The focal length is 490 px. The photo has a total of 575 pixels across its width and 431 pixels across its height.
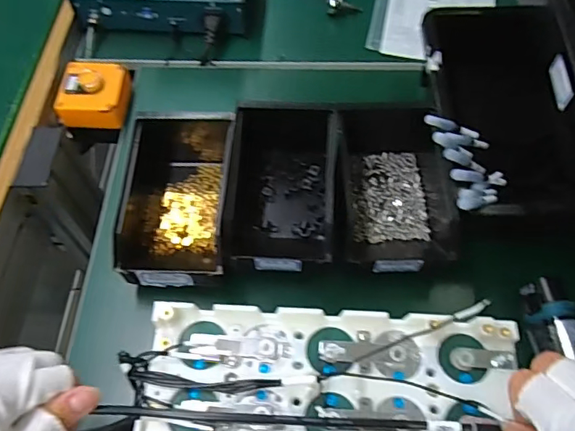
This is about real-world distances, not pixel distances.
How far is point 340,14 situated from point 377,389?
0.573 m

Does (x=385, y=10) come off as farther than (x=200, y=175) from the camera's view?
Yes

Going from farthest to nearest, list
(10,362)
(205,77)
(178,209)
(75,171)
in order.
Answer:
1. (205,77)
2. (75,171)
3. (178,209)
4. (10,362)

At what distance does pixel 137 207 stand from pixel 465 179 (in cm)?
33.1

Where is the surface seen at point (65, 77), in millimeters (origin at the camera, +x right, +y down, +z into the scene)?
(-270, -167, 600)

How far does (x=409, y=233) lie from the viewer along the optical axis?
0.518 meters

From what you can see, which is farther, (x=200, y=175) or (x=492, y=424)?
(x=200, y=175)

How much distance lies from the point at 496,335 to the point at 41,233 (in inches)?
20.45

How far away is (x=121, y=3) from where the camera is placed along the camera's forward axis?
0.659 meters

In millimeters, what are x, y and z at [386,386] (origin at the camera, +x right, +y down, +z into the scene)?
(62, 107, 306)

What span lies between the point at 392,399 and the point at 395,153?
1.107 ft

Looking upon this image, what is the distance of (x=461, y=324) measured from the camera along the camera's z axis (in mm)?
322

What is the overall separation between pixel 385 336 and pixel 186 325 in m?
0.133

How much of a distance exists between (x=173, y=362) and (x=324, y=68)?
0.446m

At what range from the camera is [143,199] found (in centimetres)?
53.2

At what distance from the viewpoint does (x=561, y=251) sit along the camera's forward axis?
500 mm

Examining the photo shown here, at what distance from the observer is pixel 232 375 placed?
1.027 ft

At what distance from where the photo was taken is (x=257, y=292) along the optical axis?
50.0 cm

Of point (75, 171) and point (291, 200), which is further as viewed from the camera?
point (75, 171)

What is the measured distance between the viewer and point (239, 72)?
664 millimetres

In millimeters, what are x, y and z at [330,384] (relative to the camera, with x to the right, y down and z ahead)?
(27, 106, 304)

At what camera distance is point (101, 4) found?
65.7 cm

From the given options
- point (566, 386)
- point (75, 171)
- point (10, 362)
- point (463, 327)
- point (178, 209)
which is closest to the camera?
point (566, 386)
